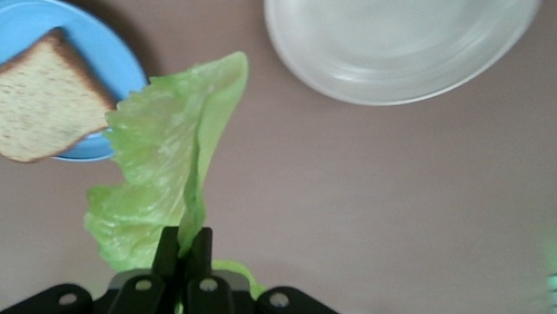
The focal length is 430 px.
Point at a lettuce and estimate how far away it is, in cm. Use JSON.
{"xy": [165, 164], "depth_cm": 16.1}
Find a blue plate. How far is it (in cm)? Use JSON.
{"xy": [2, 29], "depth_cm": 40.3}
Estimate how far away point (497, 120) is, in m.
0.410
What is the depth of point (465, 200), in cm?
47.9
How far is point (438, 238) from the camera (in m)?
0.524
